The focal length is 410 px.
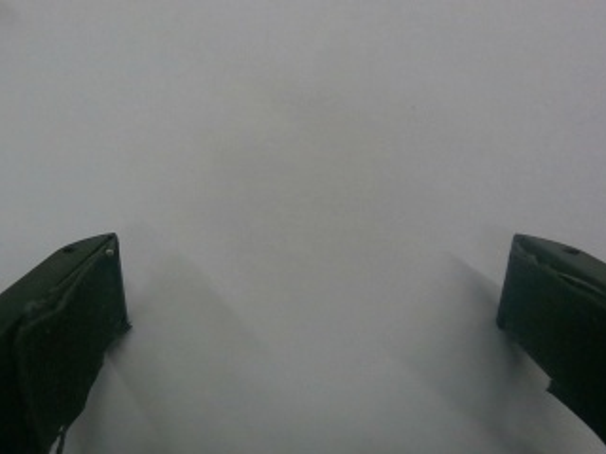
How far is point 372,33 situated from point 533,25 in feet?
0.196

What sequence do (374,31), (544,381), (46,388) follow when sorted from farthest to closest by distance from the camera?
(374,31)
(544,381)
(46,388)

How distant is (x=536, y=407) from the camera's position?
100 millimetres

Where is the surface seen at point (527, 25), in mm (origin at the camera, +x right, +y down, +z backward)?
(82, -74, -156)

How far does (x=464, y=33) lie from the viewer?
15.3cm

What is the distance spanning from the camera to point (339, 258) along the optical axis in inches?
4.64

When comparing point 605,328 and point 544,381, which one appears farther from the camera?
point 544,381

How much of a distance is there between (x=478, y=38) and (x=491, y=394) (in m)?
0.120

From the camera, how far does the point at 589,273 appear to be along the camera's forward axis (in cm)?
7.3

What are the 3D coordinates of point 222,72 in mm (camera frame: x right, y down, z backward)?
(-29, -54, -143)

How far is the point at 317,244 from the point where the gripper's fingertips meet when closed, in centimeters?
0.7

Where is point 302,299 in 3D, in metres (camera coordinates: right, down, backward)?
(0.000, 0.020, -0.113)

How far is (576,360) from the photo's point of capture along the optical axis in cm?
7.3

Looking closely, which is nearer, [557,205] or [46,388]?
[46,388]

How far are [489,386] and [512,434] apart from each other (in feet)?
0.037

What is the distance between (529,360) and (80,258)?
10.0cm

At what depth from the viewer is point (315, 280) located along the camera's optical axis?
0.377 feet

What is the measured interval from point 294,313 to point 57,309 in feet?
0.203

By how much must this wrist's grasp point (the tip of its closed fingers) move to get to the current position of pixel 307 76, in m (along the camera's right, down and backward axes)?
(0.000, -0.059, -0.032)

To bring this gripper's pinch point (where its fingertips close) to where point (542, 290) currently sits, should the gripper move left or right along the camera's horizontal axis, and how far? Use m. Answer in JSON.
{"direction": "right", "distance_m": 0.043}

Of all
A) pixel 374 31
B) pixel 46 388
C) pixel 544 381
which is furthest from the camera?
pixel 374 31

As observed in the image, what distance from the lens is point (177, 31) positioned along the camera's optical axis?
0.151 metres

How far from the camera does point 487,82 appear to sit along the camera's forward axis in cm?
14.4

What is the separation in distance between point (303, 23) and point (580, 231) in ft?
0.377

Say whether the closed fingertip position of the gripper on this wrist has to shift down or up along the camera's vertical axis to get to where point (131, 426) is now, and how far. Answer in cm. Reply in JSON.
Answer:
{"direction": "down", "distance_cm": 3.9}

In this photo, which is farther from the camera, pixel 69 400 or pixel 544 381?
pixel 544 381

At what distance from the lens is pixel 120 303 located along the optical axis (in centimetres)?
8.8
